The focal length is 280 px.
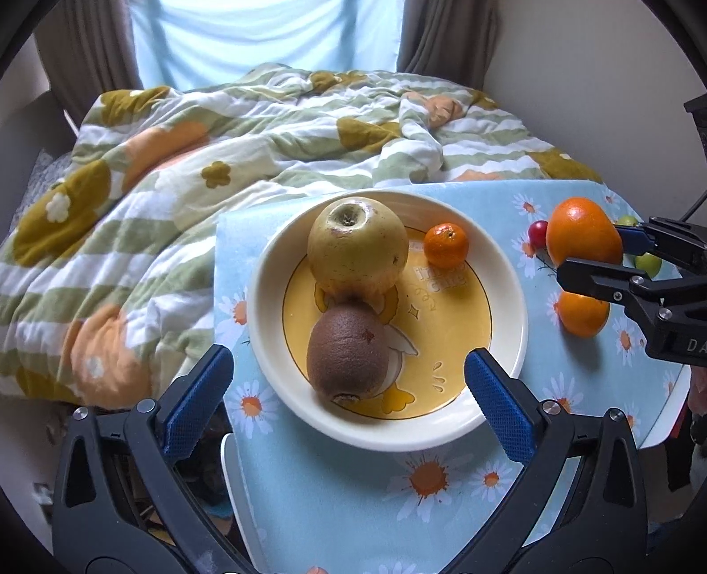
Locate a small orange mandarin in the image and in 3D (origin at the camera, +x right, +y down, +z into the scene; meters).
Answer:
[446, 244], at (0.071, -0.032, 0.201)

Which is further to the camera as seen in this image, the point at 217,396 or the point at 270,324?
the point at 270,324

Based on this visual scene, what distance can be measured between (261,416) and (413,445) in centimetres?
10.0

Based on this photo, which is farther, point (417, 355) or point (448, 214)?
point (448, 214)

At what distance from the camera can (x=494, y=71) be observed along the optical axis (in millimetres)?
910

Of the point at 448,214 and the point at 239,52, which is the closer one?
the point at 448,214

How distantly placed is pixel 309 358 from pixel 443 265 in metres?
0.126

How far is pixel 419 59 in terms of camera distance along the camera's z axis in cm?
96.7

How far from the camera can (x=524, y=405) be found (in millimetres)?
68

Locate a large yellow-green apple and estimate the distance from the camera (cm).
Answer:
[358, 248], 16.1 cm

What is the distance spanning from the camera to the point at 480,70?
3.146 feet

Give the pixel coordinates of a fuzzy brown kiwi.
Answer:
(346, 350)

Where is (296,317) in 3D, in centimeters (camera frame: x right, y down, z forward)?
(-4.1, 2.2, 19.4)

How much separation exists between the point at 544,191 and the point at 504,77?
3.642 feet

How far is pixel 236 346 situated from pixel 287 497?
11.6 centimetres

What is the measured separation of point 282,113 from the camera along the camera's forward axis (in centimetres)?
62.3

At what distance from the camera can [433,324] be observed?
0.199 m

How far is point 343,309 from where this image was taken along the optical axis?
0.555ft

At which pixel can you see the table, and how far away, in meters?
[334, 495], 0.141 meters

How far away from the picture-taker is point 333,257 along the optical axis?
16.5cm

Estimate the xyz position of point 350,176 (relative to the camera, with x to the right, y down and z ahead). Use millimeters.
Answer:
(-7, -230, 540)
